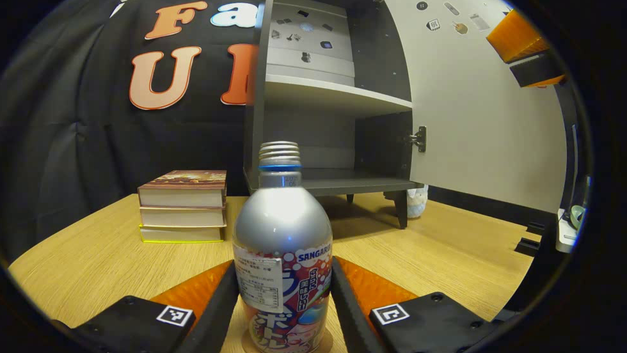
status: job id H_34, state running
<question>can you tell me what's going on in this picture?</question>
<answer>a gripper is around a silver bottle with a colorful label on a wooden table, with a stack of books and an open cabinet behind it and big letters on a black cloth backdrop.</answer>
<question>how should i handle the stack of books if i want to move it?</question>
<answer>support it from underneath and keep it level so the books don't slide off.</answer>
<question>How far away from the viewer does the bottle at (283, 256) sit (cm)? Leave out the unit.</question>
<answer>9.7</answer>
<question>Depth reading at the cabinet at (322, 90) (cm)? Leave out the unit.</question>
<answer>33.1</answer>
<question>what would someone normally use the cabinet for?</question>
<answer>it's normally used for storing things on its shelves behind a door.</answer>
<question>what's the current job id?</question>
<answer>it's H_34.</answer>
